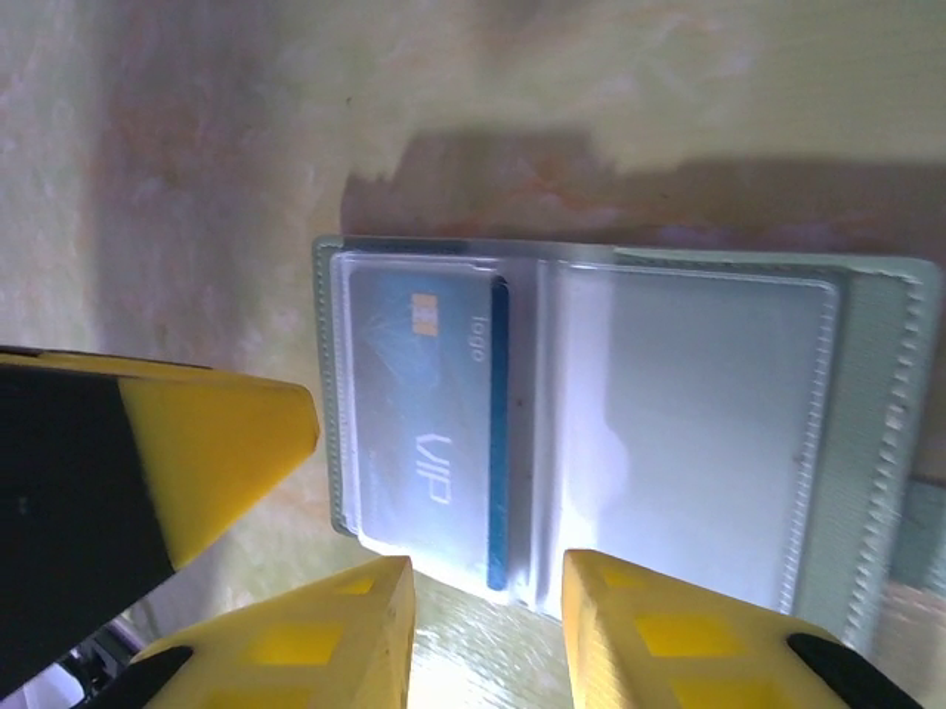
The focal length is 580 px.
Horizontal alignment with the card holder seen at (886, 445) requires moving which way, left or right?
=> Right
How far forward of the tool tip is the card holder seen at (886, 445), along the tool axis (millimeters)?
=> 18 mm
Robot, how far up or down in your own frame do you need to shift to line up with the card holder seen at (886, 445) (millimeters)?
=> 14 mm up
